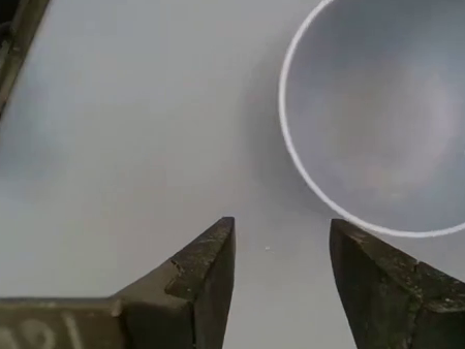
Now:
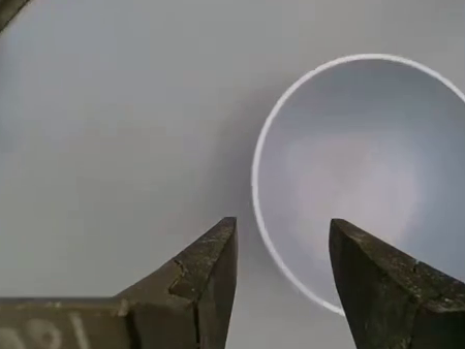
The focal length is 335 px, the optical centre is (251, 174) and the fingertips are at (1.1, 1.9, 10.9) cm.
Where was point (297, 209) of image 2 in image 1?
[335, 157]
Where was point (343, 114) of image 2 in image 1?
[359, 47]
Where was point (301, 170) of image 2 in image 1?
[329, 118]
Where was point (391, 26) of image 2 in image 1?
out of view
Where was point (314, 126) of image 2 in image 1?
[332, 68]
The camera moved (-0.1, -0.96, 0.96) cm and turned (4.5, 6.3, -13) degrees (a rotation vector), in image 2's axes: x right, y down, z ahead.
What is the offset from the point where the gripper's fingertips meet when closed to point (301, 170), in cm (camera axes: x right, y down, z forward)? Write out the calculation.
In image 1: (329, 118)
Lens distortion: small, but there's too little parallax to triangulate reliably
Depth ≈ 25.0 cm
Right of the camera = (x - centre x) × depth / focal length = (301 - 251) × 25.0 / 335 = 3.7 cm
Down from the camera = (y - centre y) × depth / focal length = (170 - 174) × 25.0 / 335 = -0.3 cm
From the fingertips = (right, down, depth) - fingertips = (3.7, -0.3, 25.0) - (1.1, 1.9, 10.9) = (2.6, -2.2, 14.1) cm
Is that point where the fingertips would close? no
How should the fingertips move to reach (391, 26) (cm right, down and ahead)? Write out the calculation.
In image 1: out of view, so can't triangulate
Depth ≈ 28.7 cm
Right of the camera ≈ 12.1 cm
Down from the camera ≈ -12.8 cm
From the fingertips = (right, down, depth) - fingertips = (12.1, -12.8, 28.7) - (1.1, 1.9, 10.9) = (11.0, -14.7, 17.8) cm
Is that point where the fingertips would close? no
